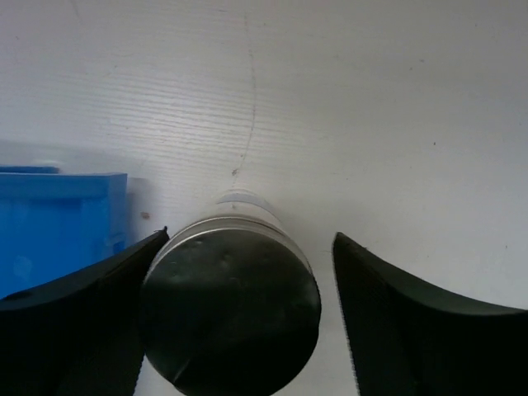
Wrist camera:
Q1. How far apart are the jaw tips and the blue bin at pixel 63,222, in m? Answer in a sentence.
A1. The blue bin at pixel 63,222 is located 0.166 m from the end effector's fingertips.

